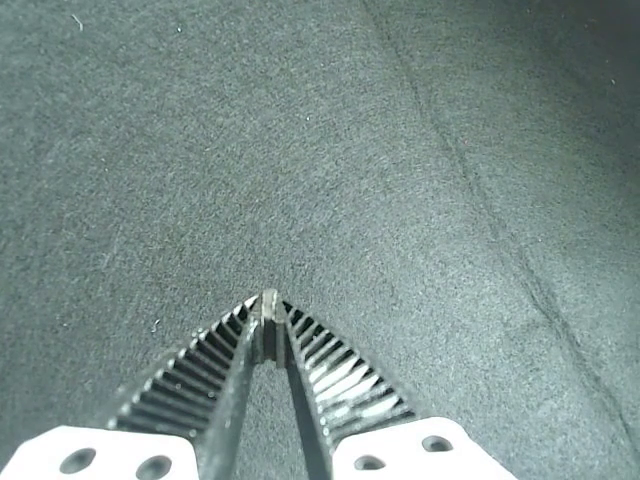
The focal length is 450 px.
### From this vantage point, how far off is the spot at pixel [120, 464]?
0.067 metres

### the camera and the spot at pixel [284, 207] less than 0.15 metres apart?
no

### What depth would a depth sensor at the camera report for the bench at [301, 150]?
0.204 metres

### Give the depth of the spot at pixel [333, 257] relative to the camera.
0.187 metres

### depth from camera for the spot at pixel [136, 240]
0.167 metres

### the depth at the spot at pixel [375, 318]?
0.181 metres

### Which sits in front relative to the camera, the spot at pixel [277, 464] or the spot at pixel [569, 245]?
the spot at pixel [277, 464]

